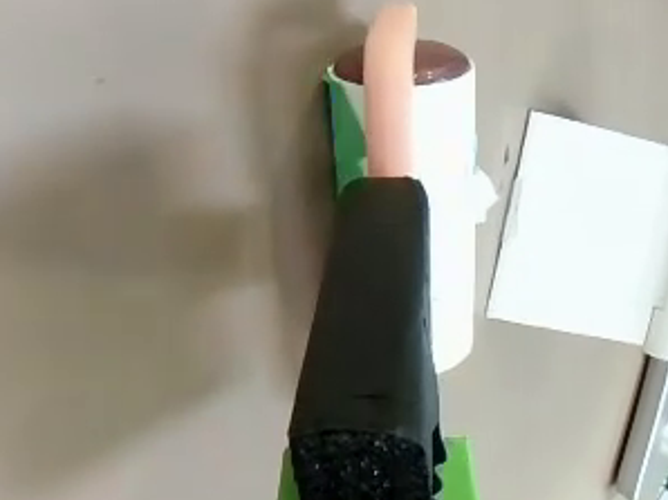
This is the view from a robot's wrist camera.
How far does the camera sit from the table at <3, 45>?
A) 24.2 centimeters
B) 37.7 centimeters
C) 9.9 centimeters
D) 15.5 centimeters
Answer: D
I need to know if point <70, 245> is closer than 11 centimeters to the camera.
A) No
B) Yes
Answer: A
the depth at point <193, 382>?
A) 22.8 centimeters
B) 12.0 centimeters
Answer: A
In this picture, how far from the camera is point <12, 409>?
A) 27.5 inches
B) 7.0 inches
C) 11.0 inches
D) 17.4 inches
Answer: B
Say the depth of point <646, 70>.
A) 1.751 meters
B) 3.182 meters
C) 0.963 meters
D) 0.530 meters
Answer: D
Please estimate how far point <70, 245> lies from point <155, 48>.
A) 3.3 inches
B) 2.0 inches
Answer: B
